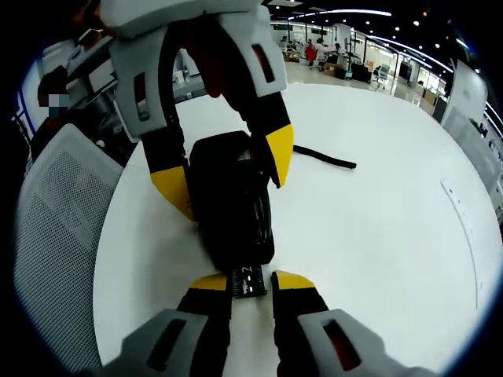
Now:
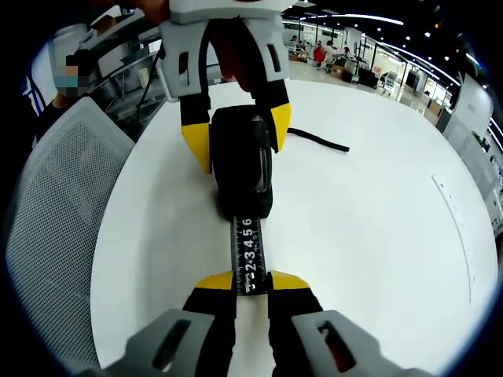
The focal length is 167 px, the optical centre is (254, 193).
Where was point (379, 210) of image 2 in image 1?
[390, 234]
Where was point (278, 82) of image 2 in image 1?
[273, 97]
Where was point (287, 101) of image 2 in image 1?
[287, 122]
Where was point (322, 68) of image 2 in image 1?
[315, 67]
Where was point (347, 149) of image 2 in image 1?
[354, 165]
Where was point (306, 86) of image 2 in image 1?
[301, 89]
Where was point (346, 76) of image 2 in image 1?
[339, 73]
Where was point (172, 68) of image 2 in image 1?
[127, 99]
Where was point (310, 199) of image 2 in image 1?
[316, 232]
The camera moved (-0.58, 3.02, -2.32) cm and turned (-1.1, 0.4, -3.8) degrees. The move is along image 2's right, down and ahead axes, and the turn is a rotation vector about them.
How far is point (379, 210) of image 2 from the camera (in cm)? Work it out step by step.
Match in image 1: (390, 234)
Lens distortion: too large to triangulate
Depth by eye ≈ 15.5 cm
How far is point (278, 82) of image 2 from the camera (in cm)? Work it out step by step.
Match in image 1: (273, 97)
Lens distortion: too large to triangulate
Depth by eye ≈ 11.6 cm
